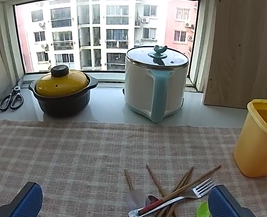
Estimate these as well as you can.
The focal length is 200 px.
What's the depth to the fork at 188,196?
33.0 centimetres.
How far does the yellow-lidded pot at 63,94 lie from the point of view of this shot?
47.5 centimetres.
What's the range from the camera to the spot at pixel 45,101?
47.1 centimetres.
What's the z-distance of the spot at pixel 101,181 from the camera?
35.9 centimetres.
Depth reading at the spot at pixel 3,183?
32.6 centimetres.
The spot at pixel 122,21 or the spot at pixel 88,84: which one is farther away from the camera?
The spot at pixel 122,21.
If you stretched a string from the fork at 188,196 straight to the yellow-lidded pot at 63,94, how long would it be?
36.8 centimetres.
